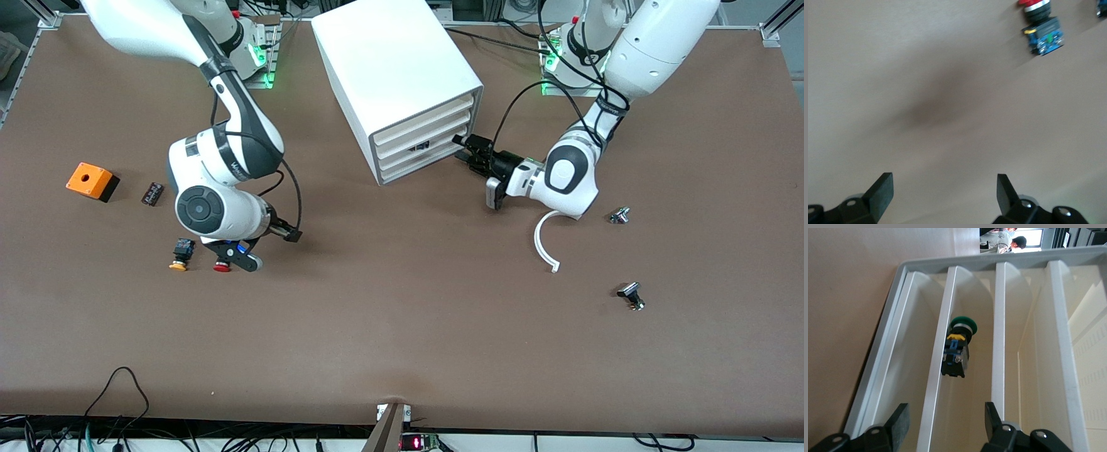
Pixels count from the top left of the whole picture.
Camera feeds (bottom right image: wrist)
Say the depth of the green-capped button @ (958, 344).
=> About 217 mm.
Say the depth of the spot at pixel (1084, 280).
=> About 252 mm.
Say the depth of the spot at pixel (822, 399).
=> About 161 mm.
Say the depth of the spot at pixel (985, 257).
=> About 247 mm.
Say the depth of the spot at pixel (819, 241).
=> About 153 mm.
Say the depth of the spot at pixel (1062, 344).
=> About 181 mm.
